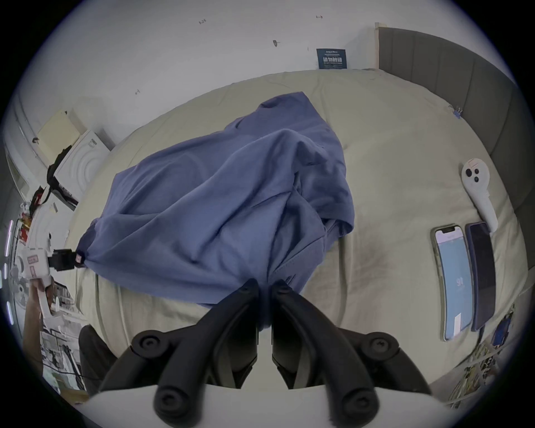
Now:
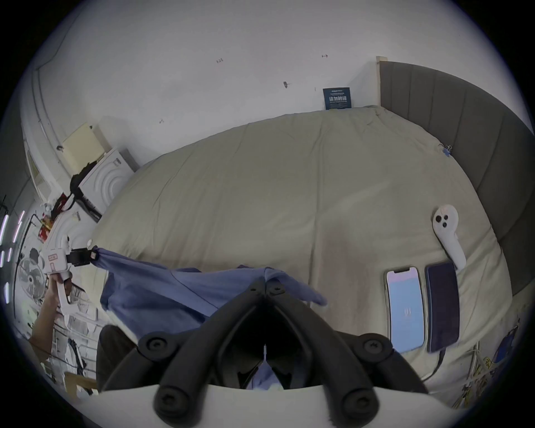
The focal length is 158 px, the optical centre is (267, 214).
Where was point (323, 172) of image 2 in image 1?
[331, 113]
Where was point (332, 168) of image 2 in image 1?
[340, 110]
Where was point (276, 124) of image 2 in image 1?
[266, 79]
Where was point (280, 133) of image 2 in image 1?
[271, 84]
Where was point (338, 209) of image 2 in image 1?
[360, 150]
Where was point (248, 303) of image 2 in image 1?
on the gripper
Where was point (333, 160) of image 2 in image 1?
[340, 104]
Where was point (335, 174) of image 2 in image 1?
[346, 115]
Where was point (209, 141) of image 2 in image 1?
[188, 103]
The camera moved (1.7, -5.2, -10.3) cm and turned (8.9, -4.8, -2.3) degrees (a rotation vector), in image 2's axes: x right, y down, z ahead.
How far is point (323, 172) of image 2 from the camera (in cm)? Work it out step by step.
In image 1: (331, 113)
Lens distortion: too large to triangulate
Estimated depth ≈ 39.4 cm
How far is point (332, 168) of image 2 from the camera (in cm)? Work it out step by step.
In image 1: (340, 110)
Lens distortion: too large to triangulate
Estimated depth ≈ 39.2 cm
